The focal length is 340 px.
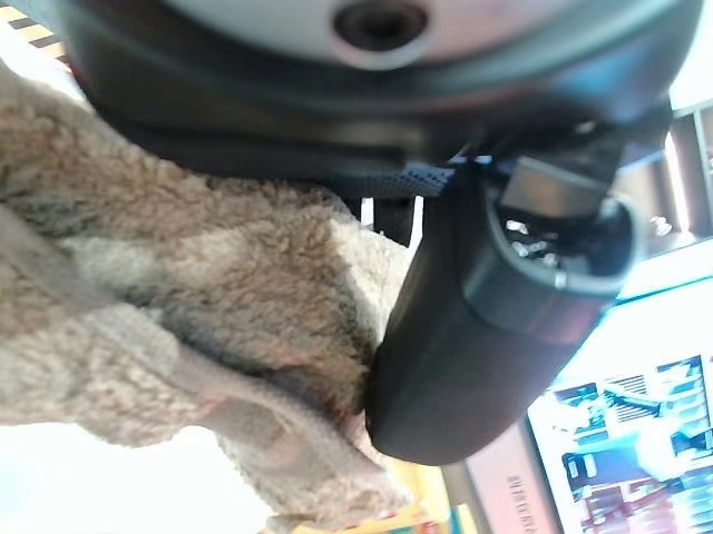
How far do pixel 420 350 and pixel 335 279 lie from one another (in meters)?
0.026

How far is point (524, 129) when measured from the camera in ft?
0.170

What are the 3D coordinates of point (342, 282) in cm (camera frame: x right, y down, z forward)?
(-0.7, 0.0, 7.8)

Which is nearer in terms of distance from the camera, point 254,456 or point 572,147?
point 572,147

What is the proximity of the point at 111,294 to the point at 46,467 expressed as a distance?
194 millimetres

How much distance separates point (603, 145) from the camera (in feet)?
0.166

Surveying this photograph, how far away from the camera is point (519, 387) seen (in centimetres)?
6.3

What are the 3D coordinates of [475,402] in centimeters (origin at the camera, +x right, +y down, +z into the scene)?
(2.0, 2.4, 6.8)

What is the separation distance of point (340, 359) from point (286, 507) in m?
0.045

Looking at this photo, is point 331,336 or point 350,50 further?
point 331,336

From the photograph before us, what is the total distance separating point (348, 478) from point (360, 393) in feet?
0.067

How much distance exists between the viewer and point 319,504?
0.087 m

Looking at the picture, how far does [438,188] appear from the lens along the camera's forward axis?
0.077m

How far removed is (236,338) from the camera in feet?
0.234

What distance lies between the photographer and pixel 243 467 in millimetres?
86

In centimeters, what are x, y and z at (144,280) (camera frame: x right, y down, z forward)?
(-4.4, 0.0, 6.6)

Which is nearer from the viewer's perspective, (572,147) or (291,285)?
(572,147)

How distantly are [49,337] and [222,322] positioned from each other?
2.6cm

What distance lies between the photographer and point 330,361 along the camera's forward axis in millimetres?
78

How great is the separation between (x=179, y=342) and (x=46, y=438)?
19.8cm

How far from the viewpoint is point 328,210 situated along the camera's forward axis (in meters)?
0.073
